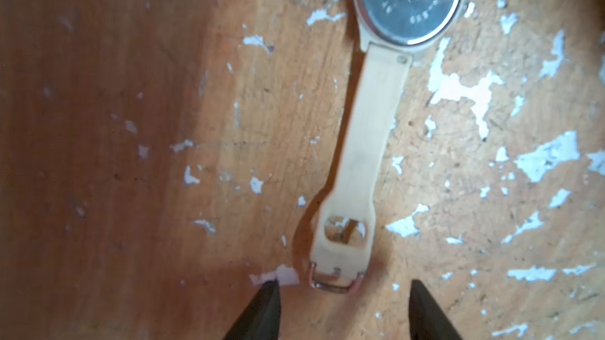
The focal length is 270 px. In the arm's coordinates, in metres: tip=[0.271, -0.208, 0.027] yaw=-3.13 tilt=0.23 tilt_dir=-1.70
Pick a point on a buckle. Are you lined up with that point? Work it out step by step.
Buckle: at (334, 287)
Spot straight below the gripper: (342, 271)
Offset right in the picture ≈ -0.003 m
Offset up in the picture ≈ -0.007 m
Picture right, in the arm's axes = (cos(yaw), sin(yaw)) = (cos(-3.13), sin(-3.13)) = (-1.000, -0.012)
Picture up, in the arm's axes = (-sin(yaw), cos(yaw)) = (0.012, -1.000)
Move = offset right × picture right + offset up × picture up = -0.003 × (-1.000, -0.012) + (-0.007) × (0.012, -1.000) = (0.003, 0.007) m
Goal = tip + move = (0.271, -0.208) + (0.003, 0.007) = (0.274, -0.201) m
Distance to move = √(0.003² + 0.007²) = 0.008 m
Lined up (within 0.02 m)? 0.008 < 0.02, so yes
